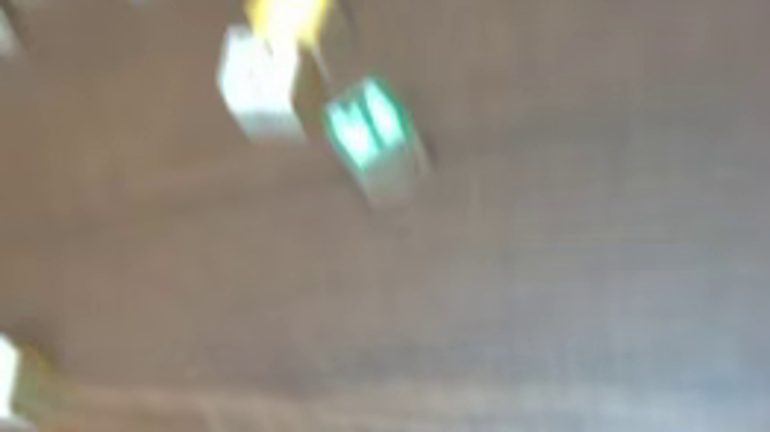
Set the gripper width for the cube at [368, 121]: how wide is it (inches)?
1.2 in

How long is the cube at [368, 121], measured along its longest visible side (inches)?
1.9 in

Checking: how far is the cube at [368, 121] from my camera right now (inches)?
15.0 in

